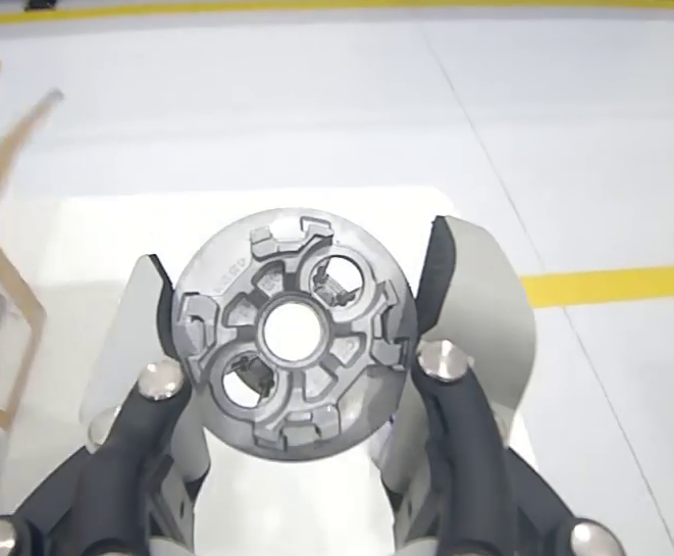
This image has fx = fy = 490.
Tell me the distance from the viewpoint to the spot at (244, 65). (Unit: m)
1.78 metres
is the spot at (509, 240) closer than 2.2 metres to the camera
yes
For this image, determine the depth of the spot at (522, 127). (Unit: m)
1.66 metres
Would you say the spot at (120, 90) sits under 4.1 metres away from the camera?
yes
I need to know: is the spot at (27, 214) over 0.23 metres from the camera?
yes
